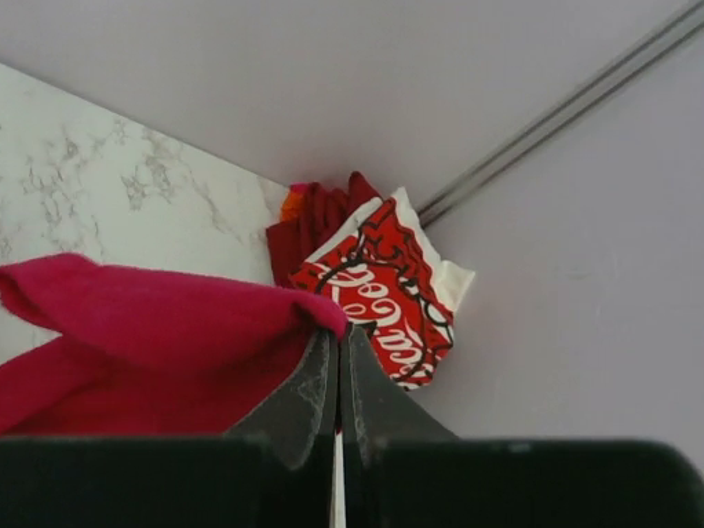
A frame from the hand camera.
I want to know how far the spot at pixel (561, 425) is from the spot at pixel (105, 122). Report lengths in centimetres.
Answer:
About 64.1 centimetres apart.
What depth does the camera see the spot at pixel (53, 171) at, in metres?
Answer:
Close to 0.577 metres.
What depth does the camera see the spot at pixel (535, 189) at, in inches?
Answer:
Its depth is about 28.3 inches.
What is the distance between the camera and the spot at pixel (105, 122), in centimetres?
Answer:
Roughly 65.4 centimetres from the viewpoint.
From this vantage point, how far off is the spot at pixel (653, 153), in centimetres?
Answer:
Estimated at 59.8 centimetres.
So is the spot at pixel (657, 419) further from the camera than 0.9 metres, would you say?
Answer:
no
